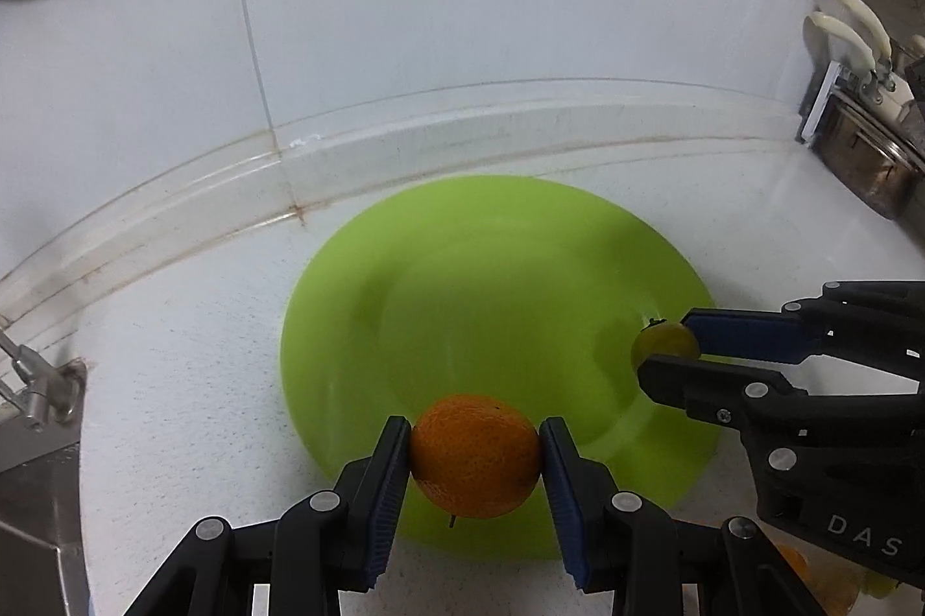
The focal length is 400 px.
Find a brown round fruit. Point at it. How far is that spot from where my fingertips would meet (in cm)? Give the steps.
Where the fingertips would meet: at (473, 429), depth ≈ 13.1 cm
Brown round fruit: at (473, 449), depth ≈ 9.8 cm
Forward = object depth − fingertip depth = 9.8 − 13.1 = -3.3 cm
Right of the fingertips ≈ 0.0 cm
Down from the fingertips ≈ -0.3 cm
Straight-line distance = √(forward² + right² + down²) = √((-3.3)² + 0.0² + (-0.3)²) = 3.3 cm
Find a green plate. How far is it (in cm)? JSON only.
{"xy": [517, 291], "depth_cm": 20.8}
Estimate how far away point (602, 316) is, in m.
0.199
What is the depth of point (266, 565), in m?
0.061
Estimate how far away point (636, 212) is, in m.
0.265
